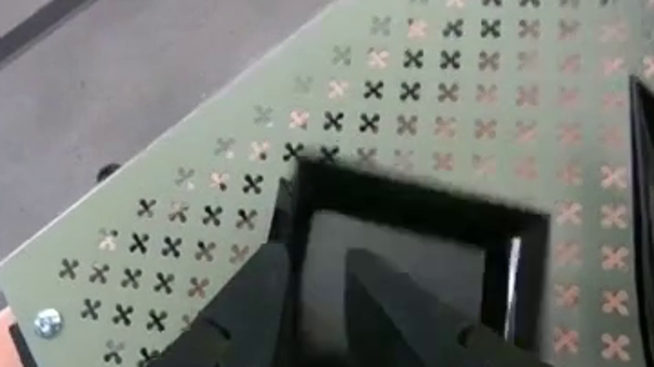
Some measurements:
Q: Compare the depth of point [516, 209] and the green perforated stand at [445, 55]; which is closer to the camera?
A: Point [516, 209].
Q: how far away is point [237, 37] from the camera in this shot
Roughly is fine.
A: 1.41 m.
Q: how far away is point [108, 137] from the camera in this shot
Roughly is fine.
A: 1.38 m.
Q: Determine the distance from the green perforated stand at [445, 55] to point [108, 137]. Roughly is fine.
A: 1.32 m.
Q: What's the z-distance of point [220, 66] from the camera? Roughly is fine.
A: 1.39 m.
